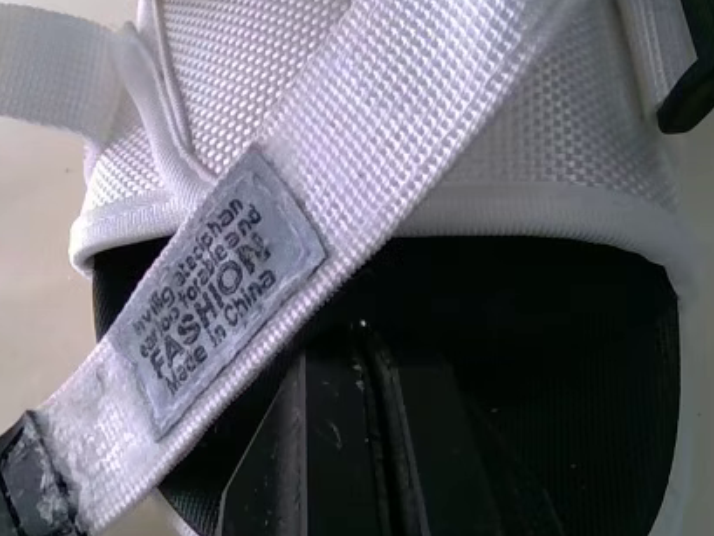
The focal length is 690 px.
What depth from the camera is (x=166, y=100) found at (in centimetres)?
11.0

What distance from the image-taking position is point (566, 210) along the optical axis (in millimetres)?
92

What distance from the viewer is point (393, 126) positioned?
0.08m

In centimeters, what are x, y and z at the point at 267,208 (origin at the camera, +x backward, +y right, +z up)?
(-8.6, -1.1, 0.7)

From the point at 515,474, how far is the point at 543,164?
0.04 meters

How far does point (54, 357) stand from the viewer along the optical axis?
0.14 meters

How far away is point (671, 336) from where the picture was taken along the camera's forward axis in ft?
0.33

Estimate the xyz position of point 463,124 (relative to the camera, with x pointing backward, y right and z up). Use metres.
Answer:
(-0.077, 0.011, 0.016)

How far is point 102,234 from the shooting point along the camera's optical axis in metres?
0.11

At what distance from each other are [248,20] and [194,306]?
0.152 ft

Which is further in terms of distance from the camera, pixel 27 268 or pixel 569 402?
pixel 27 268

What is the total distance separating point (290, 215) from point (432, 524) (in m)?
0.04

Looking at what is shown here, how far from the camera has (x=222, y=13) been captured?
10.8 cm

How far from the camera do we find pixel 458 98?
0.08 m

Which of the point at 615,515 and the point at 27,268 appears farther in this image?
the point at 27,268

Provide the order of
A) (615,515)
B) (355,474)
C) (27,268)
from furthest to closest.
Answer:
1. (27,268)
2. (615,515)
3. (355,474)

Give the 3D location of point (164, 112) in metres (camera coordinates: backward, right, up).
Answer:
(-0.110, -0.031, 0.025)

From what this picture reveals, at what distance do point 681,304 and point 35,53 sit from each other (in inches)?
4.40

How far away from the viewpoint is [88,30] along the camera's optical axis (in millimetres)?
115

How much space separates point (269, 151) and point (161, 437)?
0.04m

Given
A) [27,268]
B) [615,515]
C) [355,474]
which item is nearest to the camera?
[355,474]
